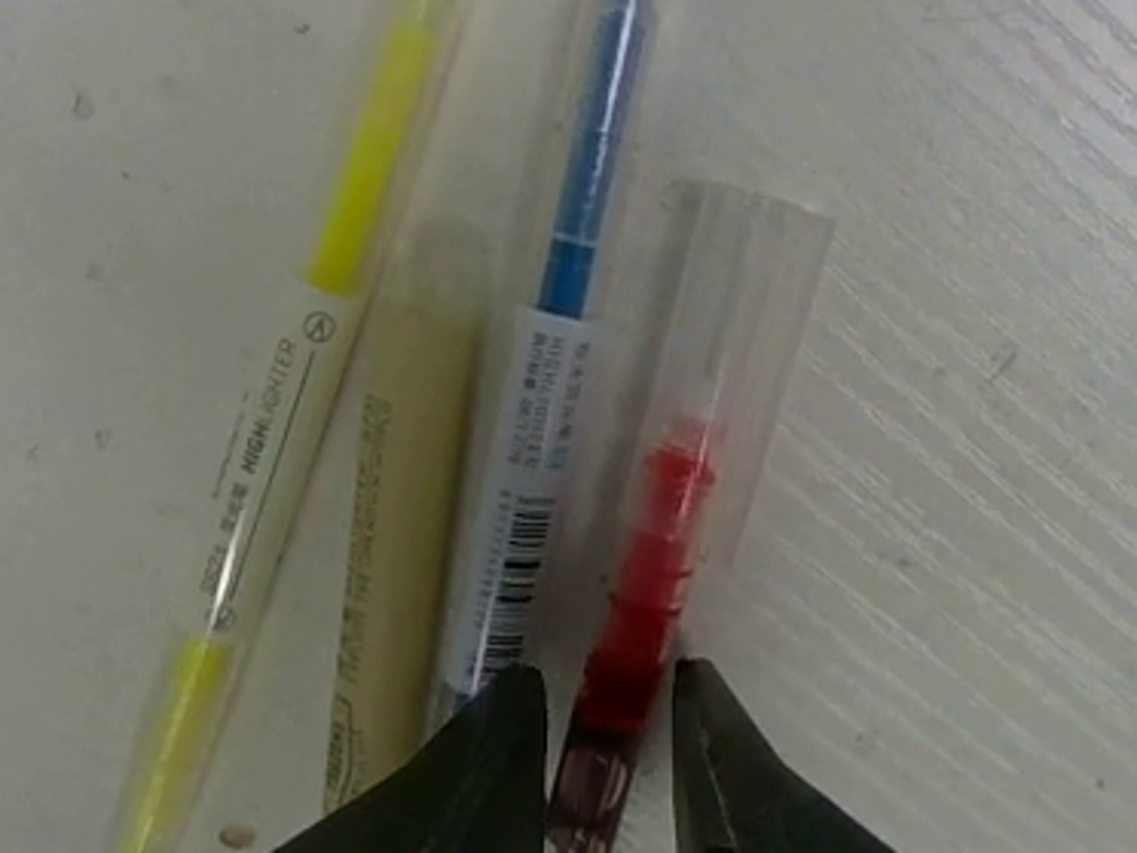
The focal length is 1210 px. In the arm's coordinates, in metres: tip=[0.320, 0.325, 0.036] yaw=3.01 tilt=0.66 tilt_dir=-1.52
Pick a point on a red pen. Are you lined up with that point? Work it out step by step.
Red pen: at (756, 249)
Where the gripper would land, going straight down: (608, 687)
Error right in the image ≈ 0.018 m
Error up in the image ≈ 0.053 m
Image right, in the arm's axes = (cos(yaw), sin(yaw)) = (cos(3.01), sin(3.01)) = (-0.991, 0.131)
Image up, in the arm's axes = (-sin(yaw), cos(yaw)) = (-0.131, -0.991)
Move = error right · image right + error up · image up = 0.018 · (-0.991, 0.131) + 0.053 · (-0.131, -0.991) = (-0.025, -0.050) m
Goal = tip + move = (0.320, 0.325) + (-0.025, -0.050) = (0.295, 0.275) m
Length of the move = √((-0.025)² + (-0.050)²) = 0.056 m
Lined up (within 0.02 m)? 0.056 ≥ 0.02, so no
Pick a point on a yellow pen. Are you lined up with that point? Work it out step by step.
Yellow pen: at (288, 402)
Where the gripper would land, going straight down: (608, 687)
Error right in the image ≈ -0.039 m
Error up in the image ≈ 0.035 m
Image right, in the arm's axes = (cos(yaw), sin(yaw)) = (cos(3.01), sin(3.01)) = (-0.991, 0.131)
Image up, in the arm's axes = (-sin(yaw), cos(yaw)) = (-0.131, -0.991)
Move = error right · image right + error up · image up = -0.039 · (-0.991, 0.131) + 0.035 · (-0.131, -0.991) = (0.034, -0.040) m
Goal = tip + move = (0.320, 0.325) + (0.034, -0.040) = (0.354, 0.285) m
Length of the move = √(0.034² + (-0.040)²) = 0.052 m
Lined up (within 0.02 m)? 0.052 ≥ 0.02, so no
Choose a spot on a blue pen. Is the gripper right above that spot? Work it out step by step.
Blue pen: at (527, 438)
Where the gripper would land, going straight down: (608, 687)
Error right in the image ≈ -0.009 m
Error up in the image ≈ 0.031 m
Image right, in the arm's axes = (cos(yaw), sin(yaw)) = (cos(3.01), sin(3.01)) = (-0.991, 0.131)
Image up, in the arm's axes = (-sin(yaw), cos(yaw)) = (-0.131, -0.991)
Move = error right · image right + error up · image up = -0.009 · (-0.991, 0.131) + 0.031 · (-0.131, -0.991) = (0.005, -0.032) m
Goal = tip + move = (0.320, 0.325) + (0.005, -0.032) = (0.325, 0.293) m
Length of the move = √(0.005² + (-0.032)²) = 0.032 m
Lined up (within 0.02 m)? 0.032 ≥ 0.02, so no
